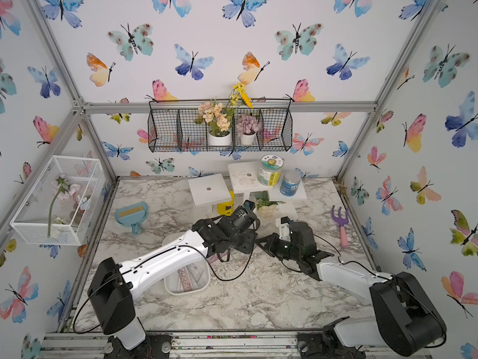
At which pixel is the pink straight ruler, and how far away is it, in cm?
(185, 276), 90.4 cm
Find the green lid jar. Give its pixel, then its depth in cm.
(269, 173), 84.1 cm
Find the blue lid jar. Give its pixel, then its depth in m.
(289, 186), 0.904 m
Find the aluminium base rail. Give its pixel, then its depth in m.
(229, 347), 0.763 m
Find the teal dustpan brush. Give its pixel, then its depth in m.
(131, 215), 1.064 m
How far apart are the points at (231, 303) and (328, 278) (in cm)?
36.8
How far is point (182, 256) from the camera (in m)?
0.491
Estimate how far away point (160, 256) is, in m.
0.479
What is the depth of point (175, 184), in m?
1.222
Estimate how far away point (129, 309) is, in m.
0.444
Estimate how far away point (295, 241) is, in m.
0.720
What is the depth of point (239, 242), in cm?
65.5
